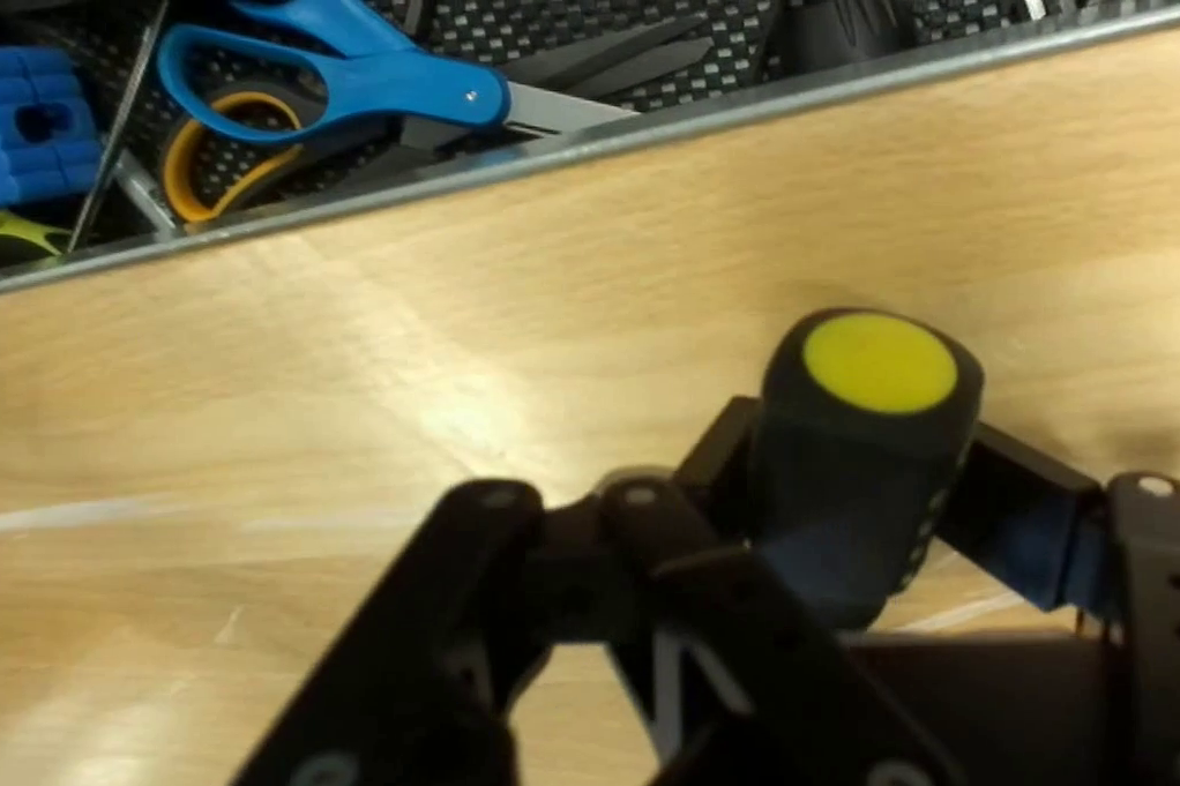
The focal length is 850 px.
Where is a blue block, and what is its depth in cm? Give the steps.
Location: (12, 149)
Opposite edges: (36, 46), (36, 202)
Span in the image = 202 - 46 = 156 px
Physical span ≈ 5.1 cm
Depth = focal length · physical span / span in the image = 850 · 5.1 / 156 = 27.8 cm
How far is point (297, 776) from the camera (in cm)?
7.4
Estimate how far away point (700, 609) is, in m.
0.088
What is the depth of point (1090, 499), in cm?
12.5
